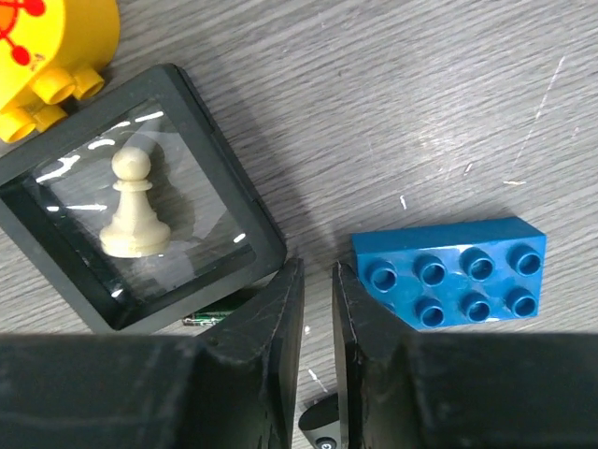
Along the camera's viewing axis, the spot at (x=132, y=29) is 12.6 centimetres out.
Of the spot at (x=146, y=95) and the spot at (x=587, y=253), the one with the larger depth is the spot at (x=587, y=253).
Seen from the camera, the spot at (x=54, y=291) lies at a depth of 15.6 centimetres.
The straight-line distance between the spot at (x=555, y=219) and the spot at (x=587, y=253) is 2.2 centimetres.
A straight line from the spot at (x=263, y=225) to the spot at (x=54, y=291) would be 8.9 centimetres long.
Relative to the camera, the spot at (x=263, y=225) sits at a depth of 12.8 centimetres.
